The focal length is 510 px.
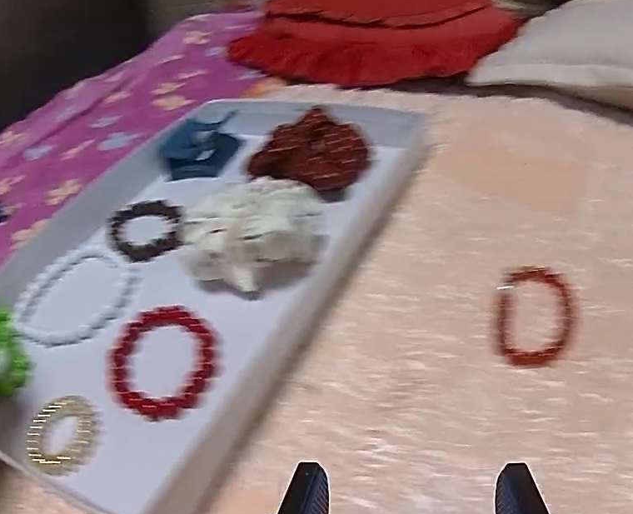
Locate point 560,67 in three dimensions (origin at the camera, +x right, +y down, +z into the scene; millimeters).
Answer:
(225, -194, 434)

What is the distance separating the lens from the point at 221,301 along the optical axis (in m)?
0.278

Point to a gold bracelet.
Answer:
(37,432)

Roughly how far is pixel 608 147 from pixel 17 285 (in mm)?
469

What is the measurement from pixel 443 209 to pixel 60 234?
266 mm

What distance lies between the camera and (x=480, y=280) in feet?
0.893

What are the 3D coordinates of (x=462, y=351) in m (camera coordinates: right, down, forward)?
(0.070, 0.045, 0.235)

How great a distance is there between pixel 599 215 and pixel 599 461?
19.2 cm

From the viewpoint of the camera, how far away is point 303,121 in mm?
380

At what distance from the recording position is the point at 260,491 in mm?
193

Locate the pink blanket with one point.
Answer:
[565, 507]

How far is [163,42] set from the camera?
77.3 cm

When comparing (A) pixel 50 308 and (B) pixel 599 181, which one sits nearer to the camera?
(A) pixel 50 308

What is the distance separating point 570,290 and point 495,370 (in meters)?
0.075

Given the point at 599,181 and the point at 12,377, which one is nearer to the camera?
the point at 12,377

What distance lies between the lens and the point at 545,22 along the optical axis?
469 millimetres

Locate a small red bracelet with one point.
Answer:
(503, 316)

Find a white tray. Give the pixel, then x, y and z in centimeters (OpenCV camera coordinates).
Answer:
(316, 295), at (0.0, 1.9, 25.0)

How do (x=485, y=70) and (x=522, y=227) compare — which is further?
(x=485, y=70)

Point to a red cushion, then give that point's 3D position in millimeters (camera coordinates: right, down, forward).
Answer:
(382, 24), at (60, -248, 501)

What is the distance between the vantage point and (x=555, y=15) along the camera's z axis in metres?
0.474

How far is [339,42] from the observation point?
1.694 ft
